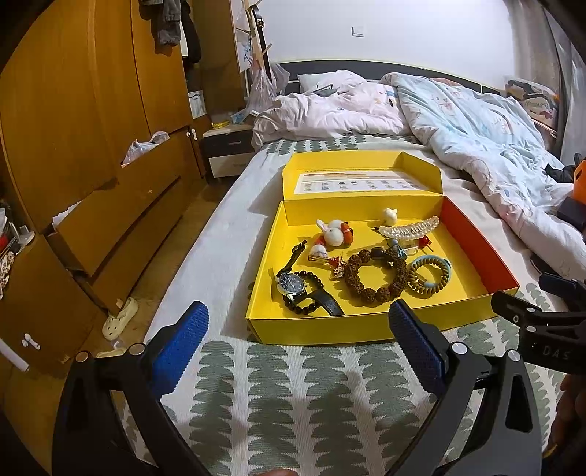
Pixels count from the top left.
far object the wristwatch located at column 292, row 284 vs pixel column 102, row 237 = pixel column 102, row 237
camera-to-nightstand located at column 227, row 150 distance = 147.7 cm
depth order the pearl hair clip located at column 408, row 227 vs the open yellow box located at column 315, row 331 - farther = the pearl hair clip
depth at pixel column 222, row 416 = 17.1 cm
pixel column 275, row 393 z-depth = 19.5 cm
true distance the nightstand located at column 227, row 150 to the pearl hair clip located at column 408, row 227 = 146.3 cm
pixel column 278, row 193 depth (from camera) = 51.6 cm
